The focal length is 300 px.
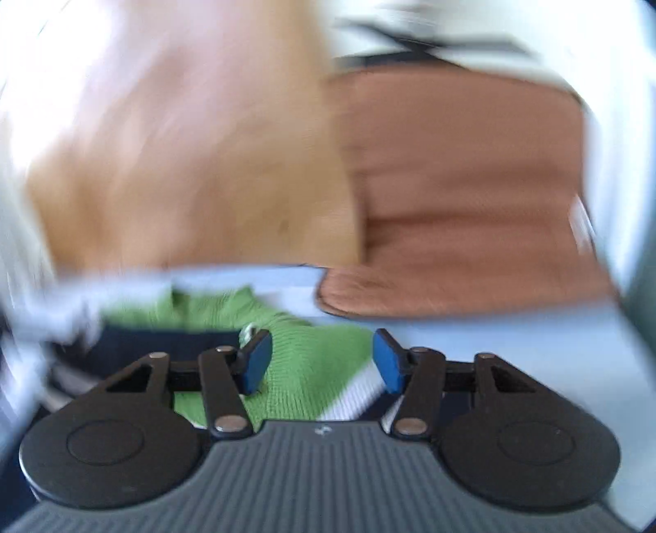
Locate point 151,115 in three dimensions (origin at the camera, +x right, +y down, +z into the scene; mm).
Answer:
(-195, -176, 274)

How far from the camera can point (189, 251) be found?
36.6 cm

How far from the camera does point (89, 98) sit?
269mm

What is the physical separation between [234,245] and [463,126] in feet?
0.905

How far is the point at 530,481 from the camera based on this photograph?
1.34 inches

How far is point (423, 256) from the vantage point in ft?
0.969

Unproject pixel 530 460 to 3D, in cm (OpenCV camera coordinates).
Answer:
(4.0, 3.6, 3.9)

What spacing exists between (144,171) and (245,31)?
0.209 metres

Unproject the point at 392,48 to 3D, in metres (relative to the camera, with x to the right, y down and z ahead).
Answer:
(0.062, -0.197, 0.213)

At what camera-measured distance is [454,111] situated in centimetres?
22.5

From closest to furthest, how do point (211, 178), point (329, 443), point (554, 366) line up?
point (329, 443), point (554, 366), point (211, 178)

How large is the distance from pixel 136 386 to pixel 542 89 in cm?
34.9

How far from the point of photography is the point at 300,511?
0.035 meters

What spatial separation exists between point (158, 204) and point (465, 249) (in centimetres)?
35.9

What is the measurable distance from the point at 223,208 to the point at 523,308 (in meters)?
0.337

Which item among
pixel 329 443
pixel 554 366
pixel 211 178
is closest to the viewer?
pixel 329 443

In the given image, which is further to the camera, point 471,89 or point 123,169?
point 123,169

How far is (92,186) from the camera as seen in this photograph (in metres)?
0.346

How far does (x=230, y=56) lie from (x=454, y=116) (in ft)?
0.709

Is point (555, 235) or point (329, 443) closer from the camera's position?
point (329, 443)

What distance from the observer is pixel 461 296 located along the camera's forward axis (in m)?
0.283

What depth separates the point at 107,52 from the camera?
23.3 cm
